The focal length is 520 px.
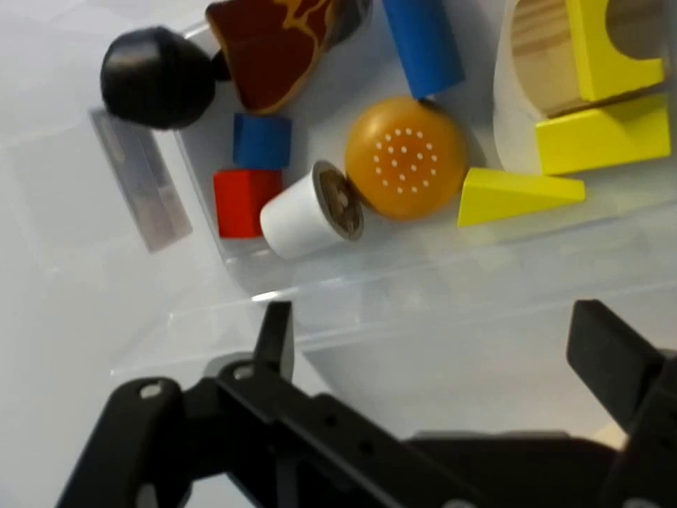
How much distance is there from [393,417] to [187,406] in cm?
27.9

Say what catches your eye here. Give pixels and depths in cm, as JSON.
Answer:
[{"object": "cup", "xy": [300, 216], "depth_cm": 28.8}, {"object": "tub", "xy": [433, 282], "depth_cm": 32.6}, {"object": "bun", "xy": [406, 159], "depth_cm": 27.5}]

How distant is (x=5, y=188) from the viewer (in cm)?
39.7

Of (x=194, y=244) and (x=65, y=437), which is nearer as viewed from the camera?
(x=194, y=244)

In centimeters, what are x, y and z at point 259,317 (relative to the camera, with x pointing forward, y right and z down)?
(37.1, -5.6, 4.6)

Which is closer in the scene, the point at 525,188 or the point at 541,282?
the point at 525,188

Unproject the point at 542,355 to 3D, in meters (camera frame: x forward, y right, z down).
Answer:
(0.323, 0.128, 0.063)

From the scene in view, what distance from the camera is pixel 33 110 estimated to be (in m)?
0.368

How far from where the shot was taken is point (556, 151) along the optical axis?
260mm

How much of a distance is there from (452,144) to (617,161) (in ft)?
0.262

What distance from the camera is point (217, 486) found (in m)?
0.437

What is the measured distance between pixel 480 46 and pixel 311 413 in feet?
0.801

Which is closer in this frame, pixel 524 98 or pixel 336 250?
pixel 524 98

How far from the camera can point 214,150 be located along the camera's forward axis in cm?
33.8

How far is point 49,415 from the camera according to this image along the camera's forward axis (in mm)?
466

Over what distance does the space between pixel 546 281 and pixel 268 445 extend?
0.250 meters

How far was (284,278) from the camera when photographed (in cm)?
35.4

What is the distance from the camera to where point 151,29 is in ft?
0.934
